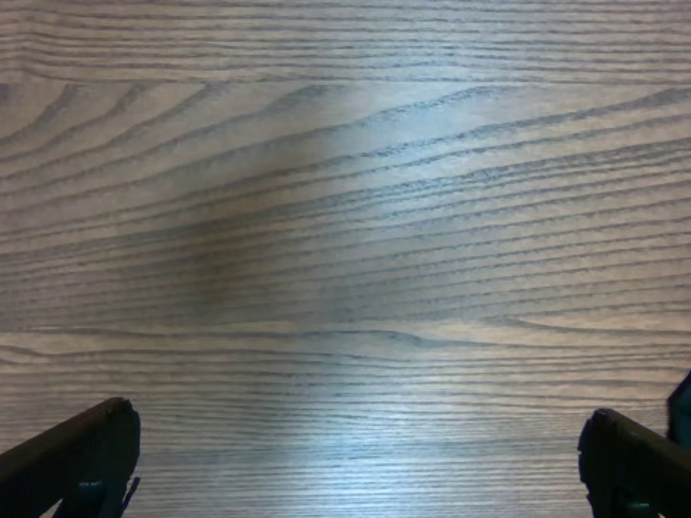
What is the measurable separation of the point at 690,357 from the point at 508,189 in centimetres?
14.8

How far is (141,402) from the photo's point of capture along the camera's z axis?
0.254 meters

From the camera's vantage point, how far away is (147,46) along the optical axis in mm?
221

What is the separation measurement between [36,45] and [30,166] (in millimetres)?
56

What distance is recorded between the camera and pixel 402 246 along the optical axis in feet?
0.793

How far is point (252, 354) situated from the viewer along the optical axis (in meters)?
0.251

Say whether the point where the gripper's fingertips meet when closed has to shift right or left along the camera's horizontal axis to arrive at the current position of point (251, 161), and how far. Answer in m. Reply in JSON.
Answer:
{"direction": "left", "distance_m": 0.049}

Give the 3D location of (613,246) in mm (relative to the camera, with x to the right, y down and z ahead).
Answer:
(144, -7, 245)

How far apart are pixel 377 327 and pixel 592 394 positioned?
0.431ft

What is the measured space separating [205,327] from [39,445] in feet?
0.582

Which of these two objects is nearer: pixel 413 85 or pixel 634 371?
pixel 413 85

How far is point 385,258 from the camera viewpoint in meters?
0.243

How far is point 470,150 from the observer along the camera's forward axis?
0.233m

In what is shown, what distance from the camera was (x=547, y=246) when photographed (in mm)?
244

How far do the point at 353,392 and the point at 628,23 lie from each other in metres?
0.235

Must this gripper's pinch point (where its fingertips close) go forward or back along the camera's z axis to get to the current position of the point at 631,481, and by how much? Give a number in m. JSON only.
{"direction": "back", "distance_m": 0.019}

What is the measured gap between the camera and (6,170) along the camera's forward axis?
23.0 centimetres

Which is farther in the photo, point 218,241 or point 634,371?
point 634,371

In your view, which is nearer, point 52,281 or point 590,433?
point 590,433

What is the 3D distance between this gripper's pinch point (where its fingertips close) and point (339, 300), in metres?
0.152

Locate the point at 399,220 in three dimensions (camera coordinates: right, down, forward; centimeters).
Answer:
(2.8, -1.9, 23.9)

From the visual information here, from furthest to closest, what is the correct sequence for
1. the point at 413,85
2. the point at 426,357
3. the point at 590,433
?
the point at 426,357
the point at 413,85
the point at 590,433

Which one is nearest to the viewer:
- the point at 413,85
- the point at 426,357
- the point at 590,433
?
the point at 590,433

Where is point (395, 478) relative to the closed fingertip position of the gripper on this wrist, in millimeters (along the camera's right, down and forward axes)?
(26, 93, 172)

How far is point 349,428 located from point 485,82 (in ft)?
0.643

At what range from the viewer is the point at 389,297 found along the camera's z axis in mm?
247

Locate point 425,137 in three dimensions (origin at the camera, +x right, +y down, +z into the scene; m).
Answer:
(0.040, -0.061, 0.232)
